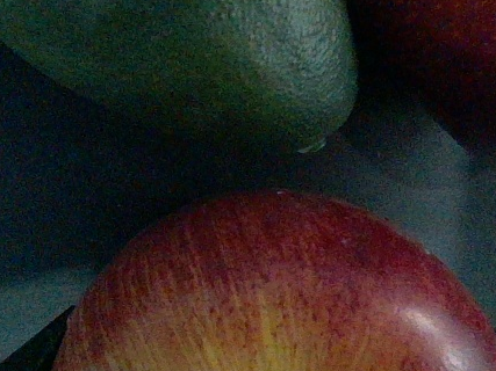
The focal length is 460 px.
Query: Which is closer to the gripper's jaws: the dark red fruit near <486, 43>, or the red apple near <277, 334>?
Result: That would be the red apple.
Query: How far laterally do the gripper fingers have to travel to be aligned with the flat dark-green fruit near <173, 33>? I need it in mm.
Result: Just about 16 mm to the left.
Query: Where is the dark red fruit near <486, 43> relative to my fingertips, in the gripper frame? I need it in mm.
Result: Go 35 mm to the right, 57 mm up and 5 mm forward.
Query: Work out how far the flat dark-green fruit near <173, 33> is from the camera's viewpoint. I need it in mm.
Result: Maybe 66 mm.
